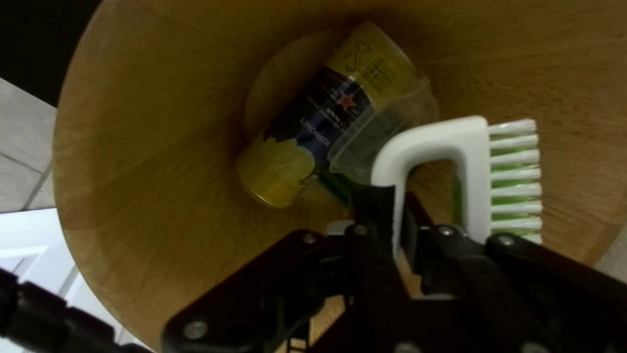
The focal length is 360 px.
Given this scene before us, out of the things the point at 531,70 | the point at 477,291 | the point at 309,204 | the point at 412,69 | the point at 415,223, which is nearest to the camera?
the point at 477,291

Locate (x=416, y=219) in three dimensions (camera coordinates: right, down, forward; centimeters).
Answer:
(4.0, 1.6, 14.0)

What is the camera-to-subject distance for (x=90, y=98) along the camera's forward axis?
137 millimetres

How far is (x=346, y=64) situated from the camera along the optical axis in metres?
0.258

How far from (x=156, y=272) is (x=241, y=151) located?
0.406 feet

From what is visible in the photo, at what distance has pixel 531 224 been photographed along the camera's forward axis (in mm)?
160

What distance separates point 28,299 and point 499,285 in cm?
15.6

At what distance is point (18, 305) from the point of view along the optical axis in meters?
0.128

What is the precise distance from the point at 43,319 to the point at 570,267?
178 mm

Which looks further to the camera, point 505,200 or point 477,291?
point 505,200

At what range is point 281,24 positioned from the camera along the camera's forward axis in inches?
9.21

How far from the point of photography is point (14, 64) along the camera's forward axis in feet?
0.852

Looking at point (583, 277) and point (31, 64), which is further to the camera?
point (31, 64)

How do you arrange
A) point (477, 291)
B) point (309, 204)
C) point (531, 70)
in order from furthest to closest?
1. point (309, 204)
2. point (531, 70)
3. point (477, 291)

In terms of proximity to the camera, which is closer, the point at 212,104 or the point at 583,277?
the point at 583,277

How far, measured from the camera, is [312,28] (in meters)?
0.265

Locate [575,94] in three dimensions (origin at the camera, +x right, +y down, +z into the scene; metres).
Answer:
(0.157, -0.050, 0.215)

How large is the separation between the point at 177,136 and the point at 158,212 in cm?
4.6

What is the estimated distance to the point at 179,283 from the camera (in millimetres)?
207

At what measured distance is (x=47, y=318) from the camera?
13.2 cm

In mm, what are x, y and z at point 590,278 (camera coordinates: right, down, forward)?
(77, 28, 101)

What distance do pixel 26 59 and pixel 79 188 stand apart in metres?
0.177

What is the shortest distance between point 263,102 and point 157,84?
0.415ft
